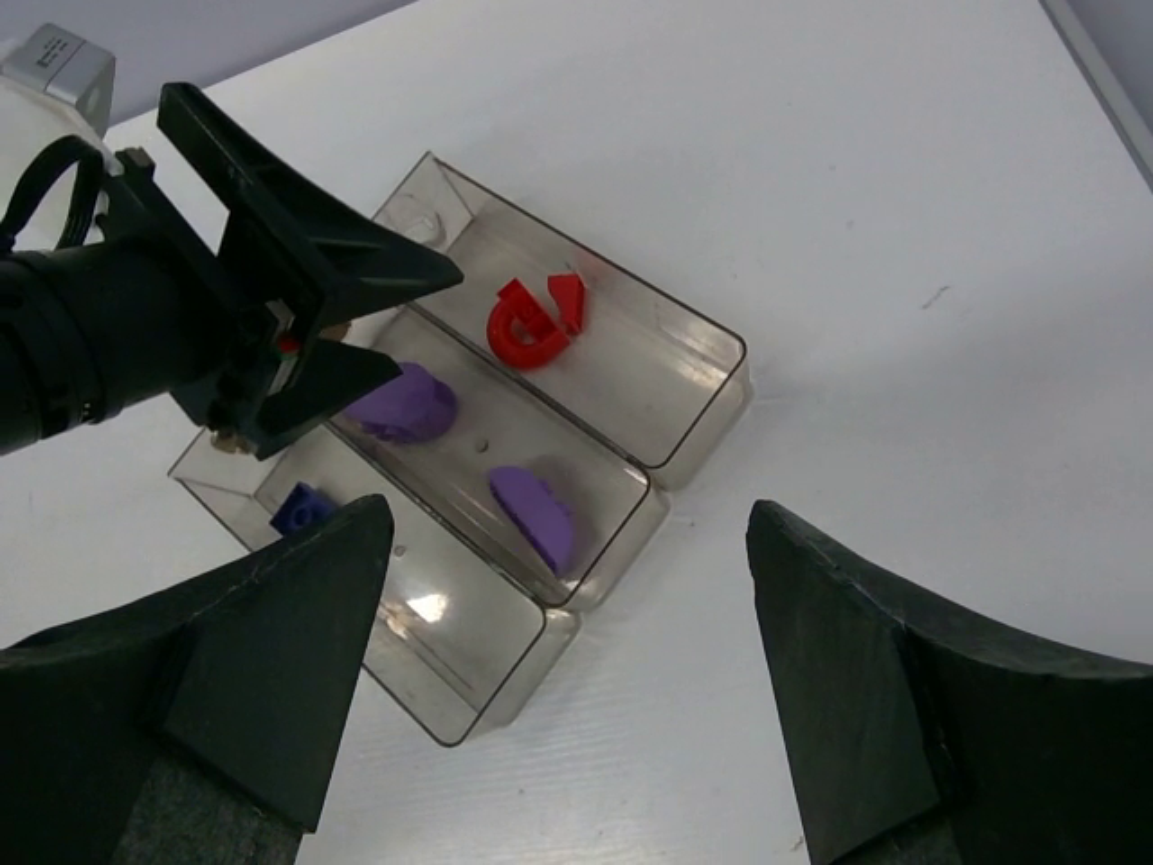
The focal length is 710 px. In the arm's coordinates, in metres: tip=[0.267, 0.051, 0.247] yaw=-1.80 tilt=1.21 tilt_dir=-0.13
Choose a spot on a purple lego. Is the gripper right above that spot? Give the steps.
Purple lego: at (523, 494)
Where the gripper would land: (712, 605)
Gap right in the picture ≈ -0.091 m
Gap up in the picture ≈ 0.057 m
Picture right, in the arm's axes = (cos(yaw), sin(yaw)) = (cos(-1.80), sin(-1.80)) = (-0.227, -0.974)
Picture up, in the arm's axes = (-sin(yaw), cos(yaw)) = (0.974, -0.227)
Move = gap right × picture right + gap up × picture up = -0.091 × (-0.227, -0.974) + 0.057 × (0.974, -0.227) = (0.076, 0.076) m
Goal = tip + move = (0.267, 0.051) + (0.076, 0.076) = (0.343, 0.127) m
Distance to move = √(0.076² + 0.076²) = 0.107 m
Lined up (within 0.02 m)? 0.107 ≥ 0.02, so no
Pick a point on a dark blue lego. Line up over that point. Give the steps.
Dark blue lego: at (307, 505)
Where the gripper would land: (712, 605)
Gap right in the picture ≈ -0.235 m
Gap up in the picture ≈ 0.061 m
Picture right, in the arm's axes = (cos(yaw), sin(yaw)) = (cos(-1.80), sin(-1.80)) = (-0.227, -0.974)
Picture up, in the arm's axes = (-sin(yaw), cos(yaw)) = (0.974, -0.227)
Move = gap right × picture right + gap up × picture up = -0.235 × (-0.227, -0.974) + 0.061 × (0.974, -0.227) = (0.113, 0.215) m
Goal = tip + move = (0.267, 0.051) + (0.113, 0.215) = (0.380, 0.266) m
Distance to move = √(0.113² + 0.215²) = 0.243 m
Lined up to begin with (within 0.02 m)? 0.243 ≥ 0.02, so no
